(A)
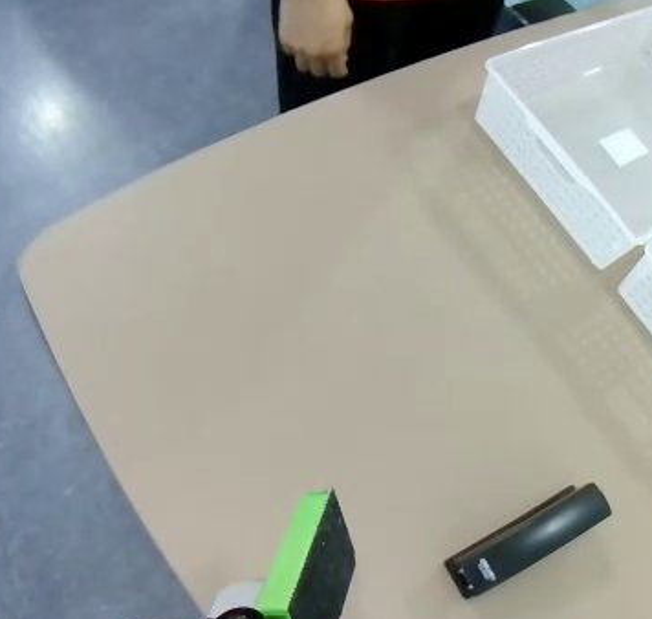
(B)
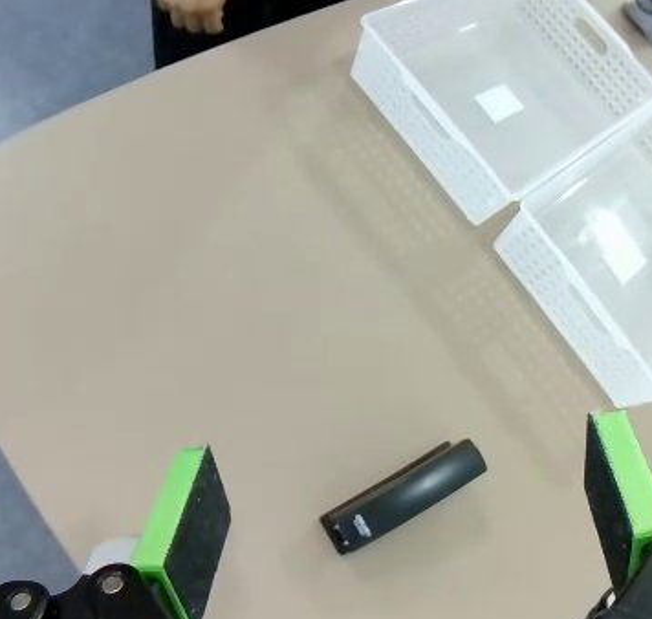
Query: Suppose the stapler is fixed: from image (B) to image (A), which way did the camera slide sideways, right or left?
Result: left
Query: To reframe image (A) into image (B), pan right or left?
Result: right
